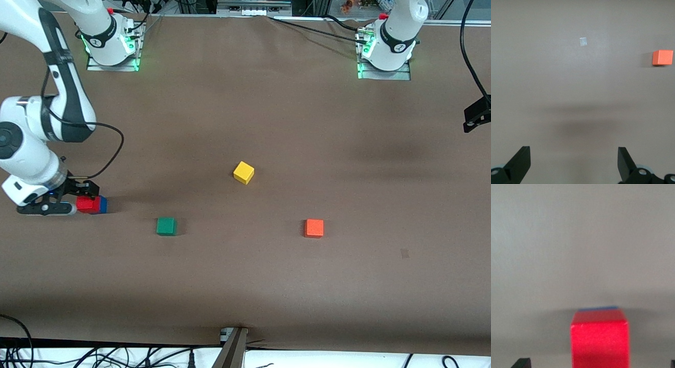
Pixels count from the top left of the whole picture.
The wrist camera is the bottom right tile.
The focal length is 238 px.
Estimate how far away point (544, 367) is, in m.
0.30
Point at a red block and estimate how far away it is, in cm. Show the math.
Pixel: (600, 348)
Endpoints: (570, 344), (629, 340)
Apparent size = √((629 - 570)² + (344 - 340)²) = 59 px
Actual size ≈ 5.4 cm
Distance from the camera = focal length × actual size / apparent size = 238 × 5.4 / 59 = 21.8 cm
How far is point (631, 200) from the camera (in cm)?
28.9
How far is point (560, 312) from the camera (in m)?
0.29
